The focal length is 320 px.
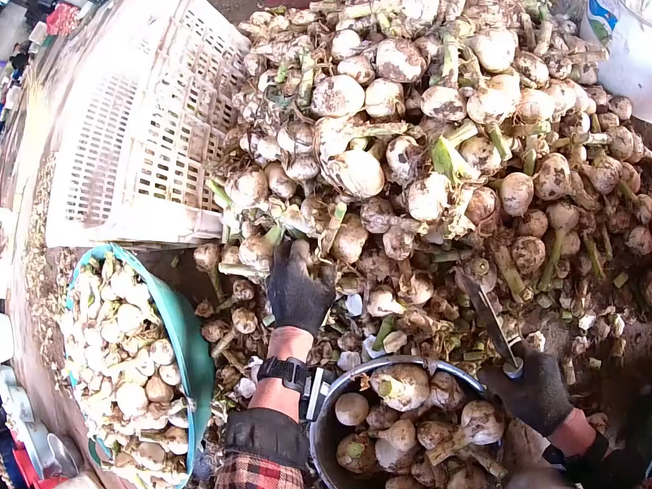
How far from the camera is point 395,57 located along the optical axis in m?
0.308

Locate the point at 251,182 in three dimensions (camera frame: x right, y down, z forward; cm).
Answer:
(-10.1, -8.3, 41.6)

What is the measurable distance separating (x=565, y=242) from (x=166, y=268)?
0.789 meters

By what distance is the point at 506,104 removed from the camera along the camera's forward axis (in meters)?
0.280

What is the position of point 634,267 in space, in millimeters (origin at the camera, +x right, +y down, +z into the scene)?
(508, 21, 346)

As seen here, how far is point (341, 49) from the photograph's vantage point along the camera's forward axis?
355 millimetres

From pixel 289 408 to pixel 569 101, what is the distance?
534mm

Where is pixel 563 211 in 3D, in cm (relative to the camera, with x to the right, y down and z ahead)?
(30.1, -5.3, 32.8)

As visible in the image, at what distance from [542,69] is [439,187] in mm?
243

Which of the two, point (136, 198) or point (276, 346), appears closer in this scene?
point (276, 346)

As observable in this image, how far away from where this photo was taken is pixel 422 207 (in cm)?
32.9

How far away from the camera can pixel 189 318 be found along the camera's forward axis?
0.587 m

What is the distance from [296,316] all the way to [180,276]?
426mm

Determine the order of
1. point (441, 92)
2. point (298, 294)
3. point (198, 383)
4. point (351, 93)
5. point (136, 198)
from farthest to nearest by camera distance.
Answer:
1. point (198, 383)
2. point (136, 198)
3. point (298, 294)
4. point (351, 93)
5. point (441, 92)

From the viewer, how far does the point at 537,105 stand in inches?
12.48

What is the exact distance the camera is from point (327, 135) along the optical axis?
1.103 feet

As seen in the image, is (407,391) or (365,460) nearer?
(407,391)

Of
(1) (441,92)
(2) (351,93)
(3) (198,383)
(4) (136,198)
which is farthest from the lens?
(3) (198,383)

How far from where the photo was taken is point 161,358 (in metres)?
0.456

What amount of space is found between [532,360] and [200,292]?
0.616 m

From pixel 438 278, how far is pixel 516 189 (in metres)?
0.190

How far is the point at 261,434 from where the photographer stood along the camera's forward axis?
25.7 cm

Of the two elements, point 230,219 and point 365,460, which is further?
point 230,219
